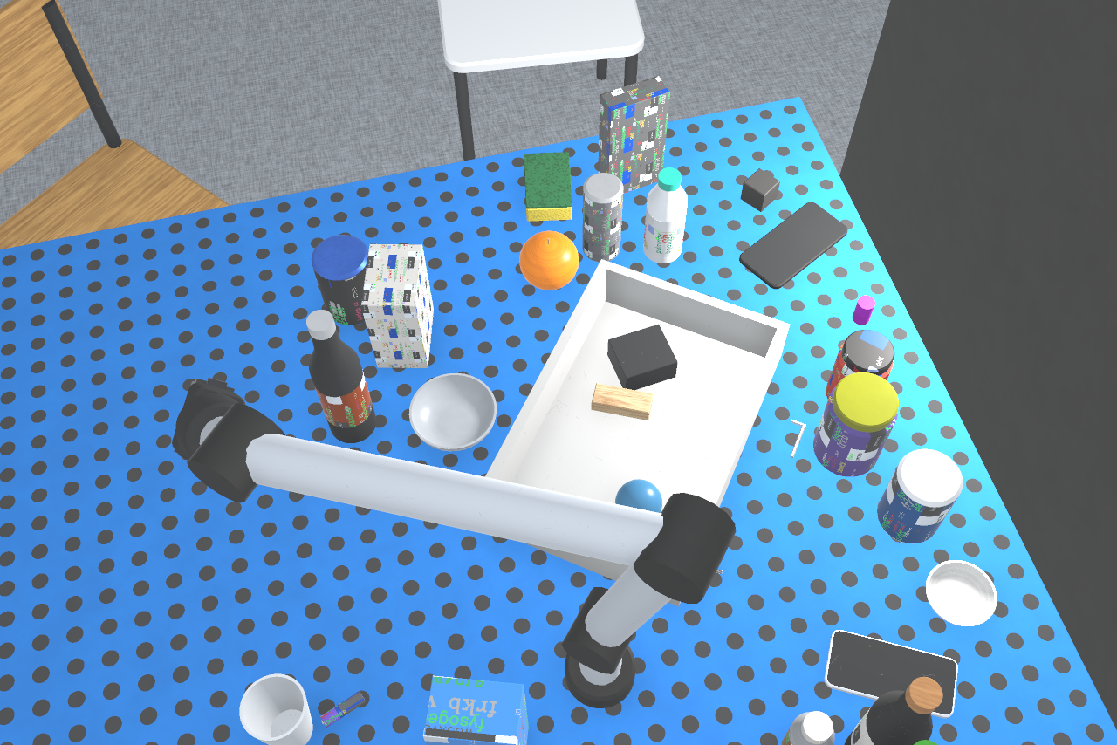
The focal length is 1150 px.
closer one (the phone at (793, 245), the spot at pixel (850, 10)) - The phone at (793, 245).
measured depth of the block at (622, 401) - 1.47 m.
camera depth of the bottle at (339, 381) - 1.34 m.
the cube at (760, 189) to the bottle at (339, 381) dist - 0.67 m.
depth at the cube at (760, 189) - 1.63 m.
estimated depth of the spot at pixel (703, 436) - 1.46 m.
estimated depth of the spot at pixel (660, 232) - 1.55 m.
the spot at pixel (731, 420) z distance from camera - 1.47 m.
